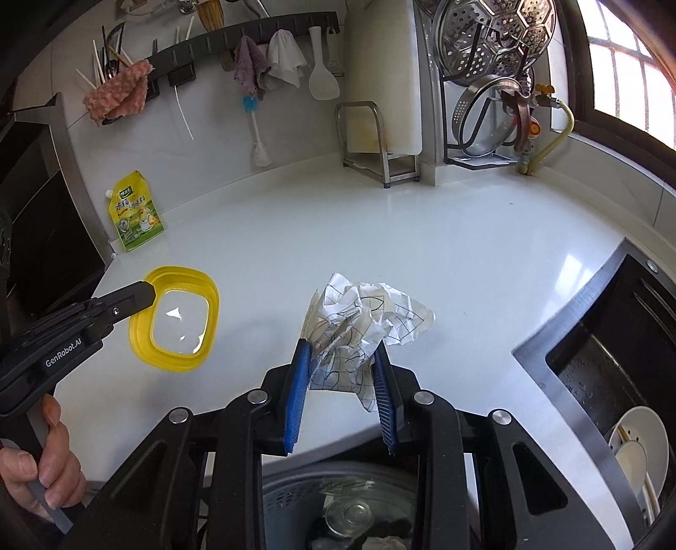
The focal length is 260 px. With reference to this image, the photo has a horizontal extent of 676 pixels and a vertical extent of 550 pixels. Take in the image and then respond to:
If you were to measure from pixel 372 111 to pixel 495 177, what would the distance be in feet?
1.016

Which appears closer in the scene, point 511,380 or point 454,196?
point 511,380

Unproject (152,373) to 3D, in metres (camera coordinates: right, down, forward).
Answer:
(-0.197, 0.089, 0.211)

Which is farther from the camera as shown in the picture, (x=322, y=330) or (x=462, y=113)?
(x=462, y=113)

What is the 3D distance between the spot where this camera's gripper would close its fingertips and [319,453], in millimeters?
89

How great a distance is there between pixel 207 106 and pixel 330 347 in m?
0.607

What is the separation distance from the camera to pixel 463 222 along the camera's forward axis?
1.096 feet

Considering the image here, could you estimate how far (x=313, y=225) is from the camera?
0.385m

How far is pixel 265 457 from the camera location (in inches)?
5.79

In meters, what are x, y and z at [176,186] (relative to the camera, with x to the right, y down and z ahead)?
(-0.392, -0.245, 0.500)

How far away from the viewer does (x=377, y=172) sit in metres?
0.469

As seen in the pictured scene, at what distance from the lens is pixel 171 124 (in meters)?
0.409

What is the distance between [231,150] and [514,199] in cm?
60.8

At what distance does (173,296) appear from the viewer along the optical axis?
0.306 metres

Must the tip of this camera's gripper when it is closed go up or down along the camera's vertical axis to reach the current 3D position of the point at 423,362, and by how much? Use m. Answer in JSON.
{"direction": "down", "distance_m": 0.021}

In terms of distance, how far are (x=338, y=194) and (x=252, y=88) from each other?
28.4 centimetres

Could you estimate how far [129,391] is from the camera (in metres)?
0.194

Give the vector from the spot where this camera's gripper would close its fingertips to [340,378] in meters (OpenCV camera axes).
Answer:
(0.000, 0.005, -0.012)

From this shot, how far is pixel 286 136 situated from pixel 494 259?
52.2 centimetres

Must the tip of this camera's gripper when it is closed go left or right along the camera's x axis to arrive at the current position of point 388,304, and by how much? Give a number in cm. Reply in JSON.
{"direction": "right", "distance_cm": 2.3}

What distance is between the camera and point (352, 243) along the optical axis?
1.077 feet

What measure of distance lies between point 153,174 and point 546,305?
2.489 feet

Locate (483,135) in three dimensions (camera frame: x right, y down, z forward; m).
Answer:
(0.285, -0.302, 0.388)

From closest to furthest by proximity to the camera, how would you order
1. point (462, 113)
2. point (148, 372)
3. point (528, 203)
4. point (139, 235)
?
point (148, 372) < point (462, 113) < point (528, 203) < point (139, 235)

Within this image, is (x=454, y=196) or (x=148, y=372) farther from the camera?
(x=454, y=196)

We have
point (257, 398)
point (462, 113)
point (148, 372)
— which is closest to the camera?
point (257, 398)

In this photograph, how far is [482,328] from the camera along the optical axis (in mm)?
201
